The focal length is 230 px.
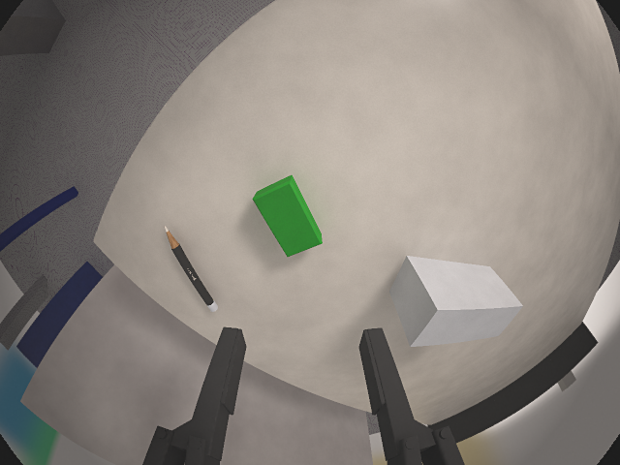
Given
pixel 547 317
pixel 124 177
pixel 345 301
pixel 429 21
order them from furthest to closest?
pixel 547 317 → pixel 345 301 → pixel 124 177 → pixel 429 21

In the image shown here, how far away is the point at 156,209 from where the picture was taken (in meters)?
0.14

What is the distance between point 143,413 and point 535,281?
65.9 centimetres

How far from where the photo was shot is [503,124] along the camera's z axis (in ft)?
0.37

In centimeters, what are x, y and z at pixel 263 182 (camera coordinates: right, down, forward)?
(-2.9, -3.1, 13.7)

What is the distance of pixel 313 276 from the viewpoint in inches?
6.80

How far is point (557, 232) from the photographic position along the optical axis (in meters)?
0.16

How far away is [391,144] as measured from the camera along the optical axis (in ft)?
0.41

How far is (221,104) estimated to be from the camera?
0.11 metres

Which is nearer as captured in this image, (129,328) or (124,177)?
(124,177)

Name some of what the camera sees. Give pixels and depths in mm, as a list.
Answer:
- block [288, 216]: 131 mm
- pencil [191, 272]: 163 mm

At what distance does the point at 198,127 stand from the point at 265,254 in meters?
0.10

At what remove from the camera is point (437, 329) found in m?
0.12

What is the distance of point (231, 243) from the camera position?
158 mm

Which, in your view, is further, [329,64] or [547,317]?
[547,317]

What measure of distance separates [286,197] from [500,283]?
19.5cm

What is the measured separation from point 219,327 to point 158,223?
0.12 metres

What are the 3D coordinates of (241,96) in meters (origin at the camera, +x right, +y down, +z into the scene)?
(-0.039, -0.077, 0.111)
